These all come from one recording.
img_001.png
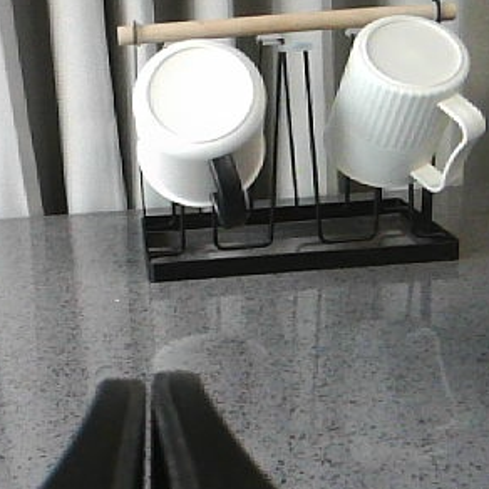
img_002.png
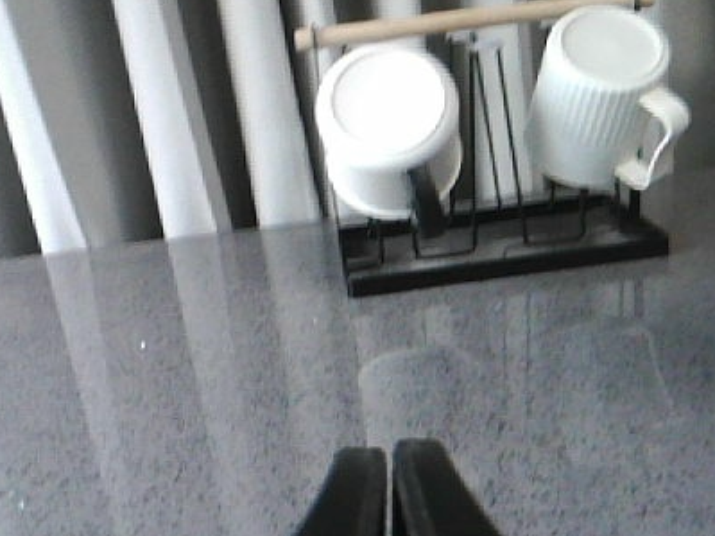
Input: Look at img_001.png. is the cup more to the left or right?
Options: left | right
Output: right
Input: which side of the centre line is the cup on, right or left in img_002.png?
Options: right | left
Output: right
